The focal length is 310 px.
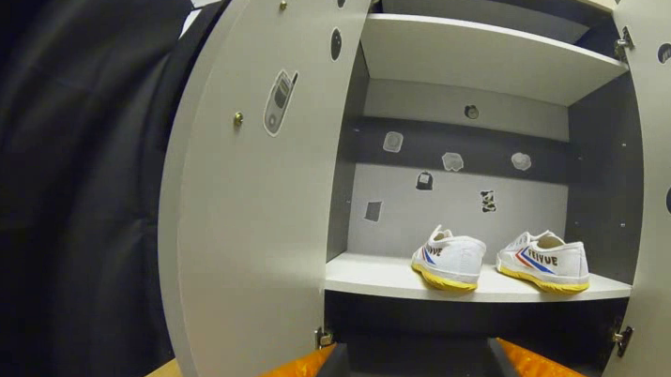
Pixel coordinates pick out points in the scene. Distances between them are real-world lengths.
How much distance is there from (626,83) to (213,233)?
61.9cm

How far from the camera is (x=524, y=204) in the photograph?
0.56m

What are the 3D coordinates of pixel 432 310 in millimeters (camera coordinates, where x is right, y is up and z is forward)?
(198, -302, 575)

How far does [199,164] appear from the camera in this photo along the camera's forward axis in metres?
0.13

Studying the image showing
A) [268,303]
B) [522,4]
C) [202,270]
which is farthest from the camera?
[522,4]

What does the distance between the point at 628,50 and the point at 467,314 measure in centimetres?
70.3

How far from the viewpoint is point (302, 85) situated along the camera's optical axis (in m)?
0.23

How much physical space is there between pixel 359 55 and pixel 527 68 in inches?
12.45

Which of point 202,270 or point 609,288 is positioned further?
point 609,288

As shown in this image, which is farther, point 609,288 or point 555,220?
point 555,220

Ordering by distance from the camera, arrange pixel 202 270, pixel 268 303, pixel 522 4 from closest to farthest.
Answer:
1. pixel 202 270
2. pixel 268 303
3. pixel 522 4

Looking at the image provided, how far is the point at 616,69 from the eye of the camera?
31.2 centimetres

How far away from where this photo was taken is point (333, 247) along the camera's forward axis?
19.84 inches

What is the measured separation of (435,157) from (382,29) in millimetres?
315

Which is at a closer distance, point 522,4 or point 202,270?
point 202,270

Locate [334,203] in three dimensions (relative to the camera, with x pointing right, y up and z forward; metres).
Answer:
(-0.002, -0.027, 0.491)

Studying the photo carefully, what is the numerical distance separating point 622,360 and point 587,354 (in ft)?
0.36

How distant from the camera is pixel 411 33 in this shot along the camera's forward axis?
0.43m

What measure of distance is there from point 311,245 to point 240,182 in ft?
0.54

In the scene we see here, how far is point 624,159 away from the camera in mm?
328

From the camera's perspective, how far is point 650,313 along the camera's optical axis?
0.20 metres

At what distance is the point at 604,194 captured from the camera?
1.253 feet

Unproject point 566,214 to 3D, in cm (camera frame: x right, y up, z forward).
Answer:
(51.0, -6.0, 52.5)
